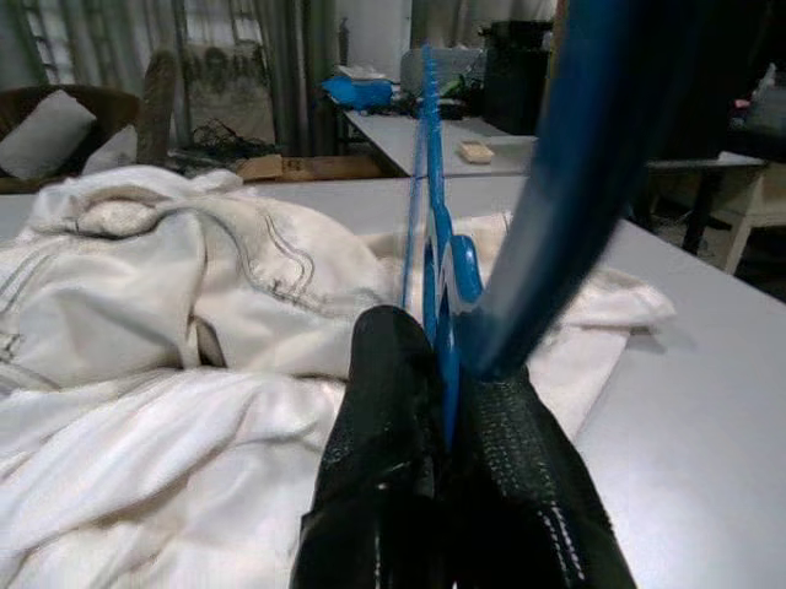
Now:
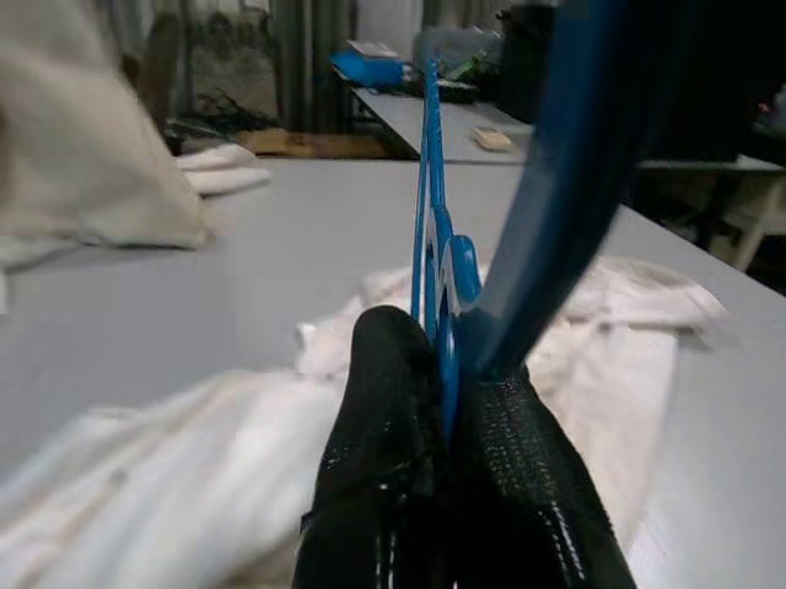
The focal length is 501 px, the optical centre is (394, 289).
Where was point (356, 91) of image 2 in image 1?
[347, 113]
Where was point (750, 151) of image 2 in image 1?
[732, 147]
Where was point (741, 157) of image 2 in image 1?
[723, 154]
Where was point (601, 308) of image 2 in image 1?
hidden
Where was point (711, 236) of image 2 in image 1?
[703, 232]
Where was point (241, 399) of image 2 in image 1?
[208, 393]
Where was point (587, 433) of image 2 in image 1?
hidden
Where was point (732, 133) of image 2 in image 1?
[710, 131]
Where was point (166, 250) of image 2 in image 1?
hidden
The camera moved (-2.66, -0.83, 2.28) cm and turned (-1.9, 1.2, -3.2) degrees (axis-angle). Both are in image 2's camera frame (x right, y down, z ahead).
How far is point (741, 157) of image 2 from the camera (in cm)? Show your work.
In image 1: (723, 154)
Lens distortion: small
Corrected for the turn = (723, 154) rotated by (1.9, -1.2, 3.2) degrees = (718, 156)
Disparity in x = 718 − 741 = -23 px
Pixels from centre = 718 − 394 = 324 px
Depth = (focal length × move right − pixels from centre × move ahead) ÷ disparity = (501 × (-2.66) − 324 × 2.28) ÷ (-23) = (-1332.66 − 738.72) ÷ (-23) = -2071.38 ÷ (-23) = 90.1 cm
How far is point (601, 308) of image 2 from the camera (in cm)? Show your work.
In image 1: hidden, so can't triangulate
Depth by eye ≈ 34.9 cm
